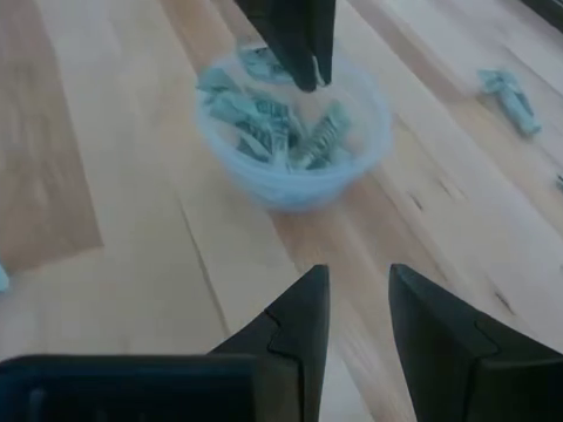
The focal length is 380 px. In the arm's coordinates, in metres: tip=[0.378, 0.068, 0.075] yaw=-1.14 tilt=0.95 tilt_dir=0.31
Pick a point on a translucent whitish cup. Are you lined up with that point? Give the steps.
Translucent whitish cup: at (297, 191)
Going straight down, the gripper lands at: (313, 355)
Gap right in the image: about -0.015 m
Gap up in the image: about 0.068 m
Image right, in the arm's axes = (cos(yaw), sin(yaw)) = (cos(-1.14), sin(-1.14)) = (0.418, -0.909)
Image up, in the arm's axes = (-sin(yaw), cos(yaw)) = (0.909, 0.418)
Move = gap right * image right + gap up * image up = -0.015 * (0.418, -0.909) + 0.068 * (0.909, 0.418) = (0.056, 0.042) m
Goal = tip + move = (0.378, 0.068) + (0.056, 0.042) = (0.434, 0.110) m
Distance to move = sqrt(0.056^2 + 0.042^2) = 0.070 m
Lined up (within 0.02 m)? 0.070 >= 0.02, so no
